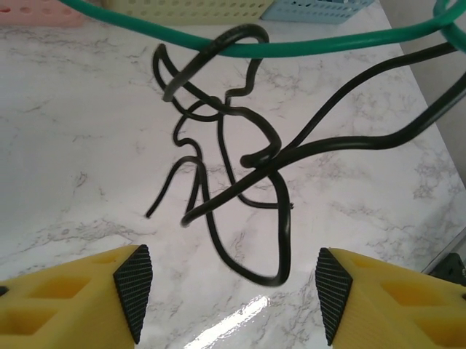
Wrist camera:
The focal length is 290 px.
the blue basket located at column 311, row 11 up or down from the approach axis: up
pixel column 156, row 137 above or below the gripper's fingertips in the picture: above
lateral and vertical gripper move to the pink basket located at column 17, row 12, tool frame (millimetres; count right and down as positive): -181, -75
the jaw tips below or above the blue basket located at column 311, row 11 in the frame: below
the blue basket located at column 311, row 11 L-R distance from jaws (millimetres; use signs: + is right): +107
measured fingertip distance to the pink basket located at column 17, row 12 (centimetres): 27.7
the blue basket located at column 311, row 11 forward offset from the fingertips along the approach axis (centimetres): 40.7
